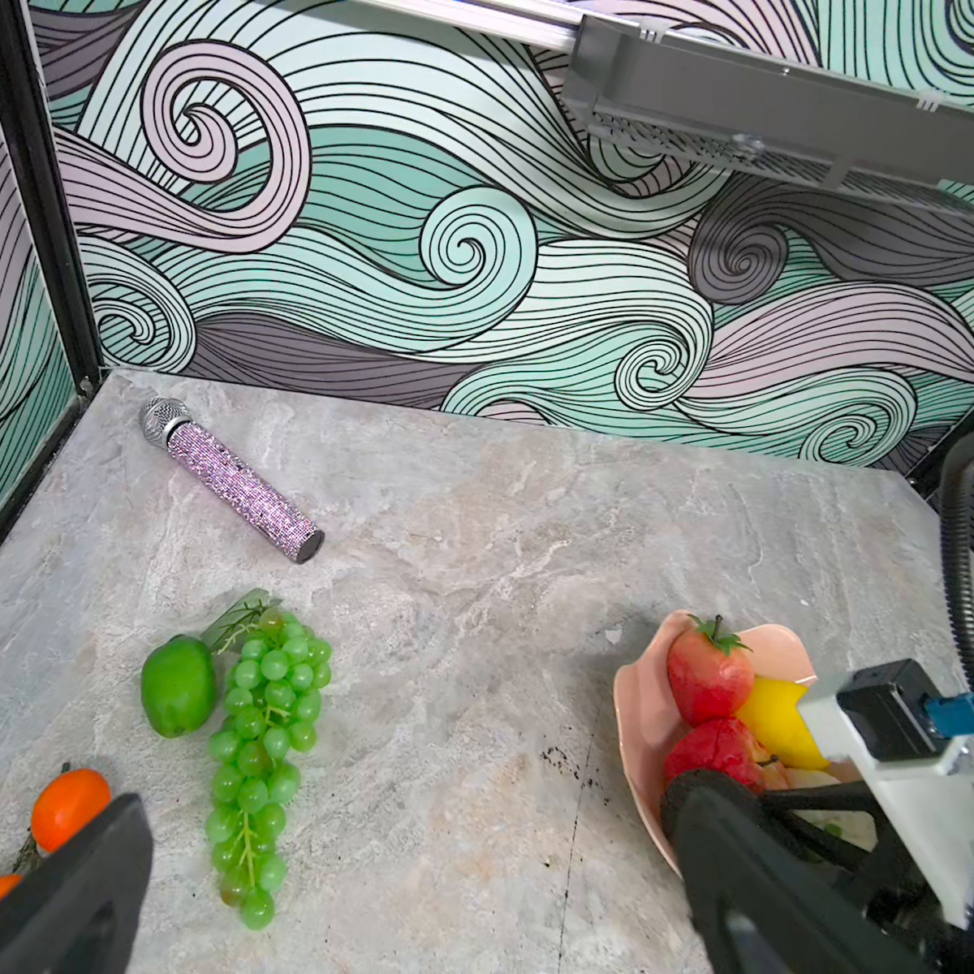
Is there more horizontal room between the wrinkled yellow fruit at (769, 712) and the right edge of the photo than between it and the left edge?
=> no
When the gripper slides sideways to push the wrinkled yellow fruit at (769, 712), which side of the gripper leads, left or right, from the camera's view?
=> right
